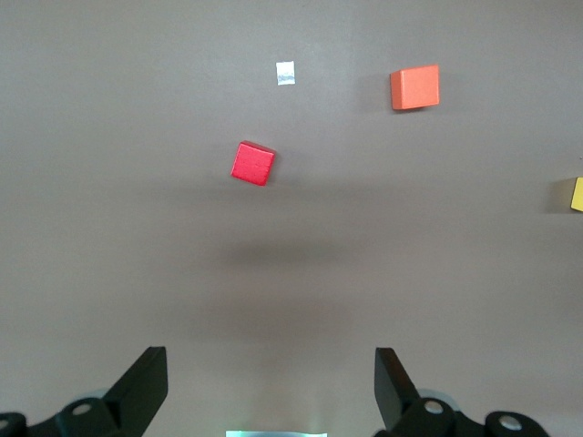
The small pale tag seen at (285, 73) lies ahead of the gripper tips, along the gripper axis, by 34.7 centimeters.
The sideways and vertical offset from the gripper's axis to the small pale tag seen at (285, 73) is 0.2 centimeters left and 24.0 centimeters up.
